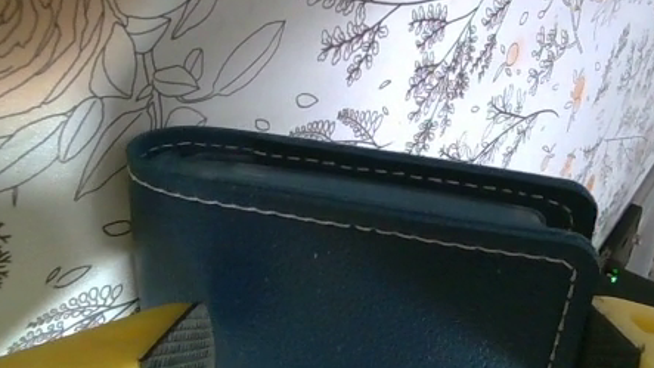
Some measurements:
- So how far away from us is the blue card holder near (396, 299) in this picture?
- It's roughly 0.086 m from the lens.
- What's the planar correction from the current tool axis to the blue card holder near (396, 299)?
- Move 0.001 m to the right and 0.009 m up to align with the blue card holder near (396, 299).
